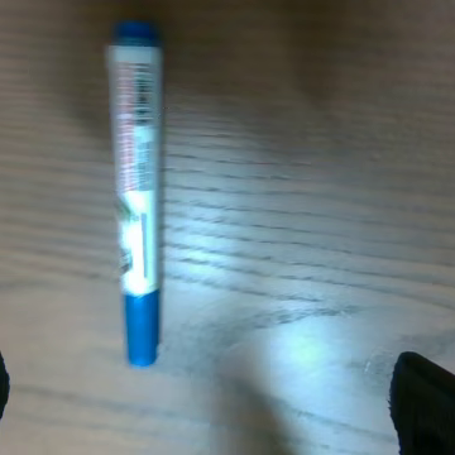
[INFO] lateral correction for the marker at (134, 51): Left.
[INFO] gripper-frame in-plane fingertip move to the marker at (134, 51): Left: 18 millimeters / up: 65 millimeters.
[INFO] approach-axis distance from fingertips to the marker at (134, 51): 73 millimeters.
